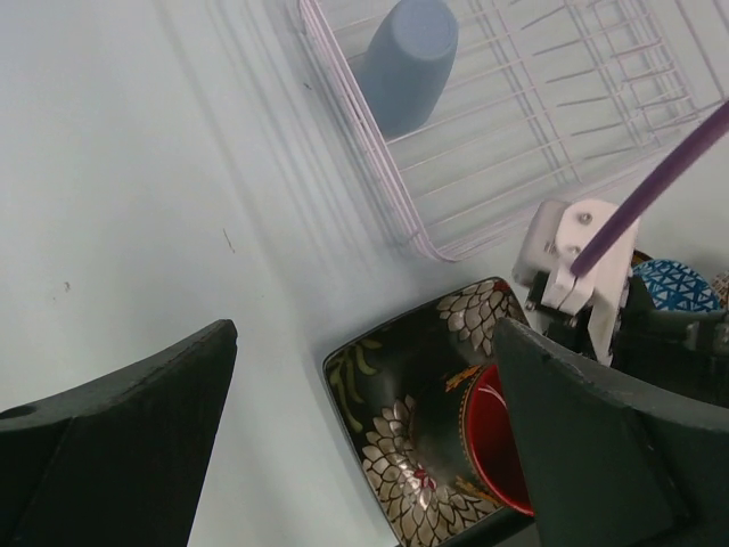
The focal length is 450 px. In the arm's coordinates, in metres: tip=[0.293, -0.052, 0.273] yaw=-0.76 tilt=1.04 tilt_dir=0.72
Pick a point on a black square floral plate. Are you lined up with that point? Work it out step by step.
Black square floral plate: pixel (376, 376)
Spot straight below the gripper: (323, 338)
Gap right in the image ≈ 0.047 m
Gap up in the image ≈ -0.034 m
Image right, in the arm's axes = (cos(yaw), sin(yaw)) = (cos(-0.76), sin(-0.76)) = (0.725, -0.689)
Image up, in the arm's axes = (-sin(yaw), cos(yaw)) = (0.689, 0.725)
Move = gap right × image right + gap up × image up = 0.047 × (0.725, -0.689) + (-0.034) × (0.689, 0.725) = (0.011, -0.057) m
New position = tip + move = (0.293, -0.052) + (0.011, -0.057) = (0.304, -0.109) m
Distance to move = √(0.011² + (-0.057)²) = 0.058 m
Lined up (within 0.02 m)? 0.058 ≥ 0.02, so no
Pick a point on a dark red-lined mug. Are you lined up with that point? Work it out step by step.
Dark red-lined mug: pixel (461, 435)
Spot straight below the gripper: (323, 338)
Gap right in the image ≈ 0.083 m
Gap up in the image ≈ -0.064 m
Image right, in the arm's axes = (cos(yaw), sin(yaw)) = (cos(-0.76), sin(-0.76)) = (0.725, -0.689)
Image up, in the arm's axes = (-sin(yaw), cos(yaw)) = (0.689, 0.725)
Move = gap right × image right + gap up × image up = 0.083 × (0.725, -0.689) + (-0.064) × (0.689, 0.725) = (0.016, -0.104) m
New position = tip + move = (0.293, -0.052) + (0.016, -0.104) = (0.309, -0.156) m
Distance to move = √(0.016² + (-0.104)²) = 0.105 m
Lined up (within 0.02 m)? 0.105 ≥ 0.02, so no
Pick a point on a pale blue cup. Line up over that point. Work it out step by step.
Pale blue cup: pixel (403, 73)
Spot straight below the gripper: (323, 338)
Gap right in the image ≈ 0.054 m
Gap up in the image ≈ 0.197 m
Image right, in the arm's axes = (cos(yaw), sin(yaw)) = (cos(-0.76), sin(-0.76)) = (0.725, -0.689)
Image up, in the arm's axes = (-sin(yaw), cos(yaw)) = (0.689, 0.725)
Move = gap right × image right + gap up × image up = 0.054 × (0.725, -0.689) + 0.197 × (0.689, 0.725) = (0.175, 0.106) m
New position = tip + move = (0.293, -0.052) + (0.175, 0.106) = (0.468, 0.054) m
Distance to move = √(0.175² + 0.106²) = 0.205 m
Lined up to begin with (within 0.02 m)? 0.205 ≥ 0.02, so no
